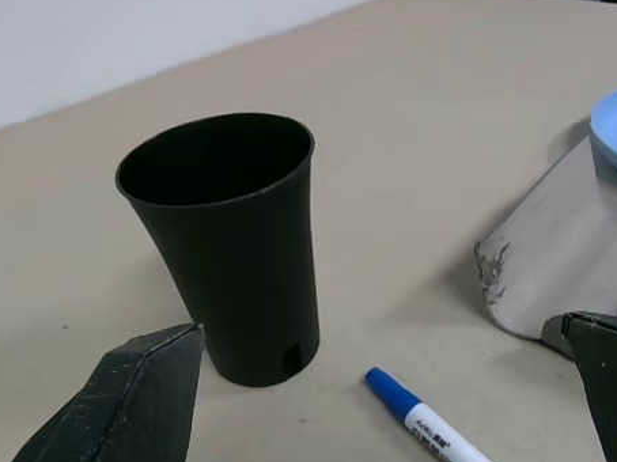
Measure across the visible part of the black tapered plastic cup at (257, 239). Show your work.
True span ≈ 11.9 cm
Opposite edges: (193, 121), (317, 349)
Apparent span = √((317 - 193)² + (349 - 121)²) = 260 px
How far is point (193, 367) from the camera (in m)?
0.098
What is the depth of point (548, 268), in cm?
28.4
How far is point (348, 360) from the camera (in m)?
0.261
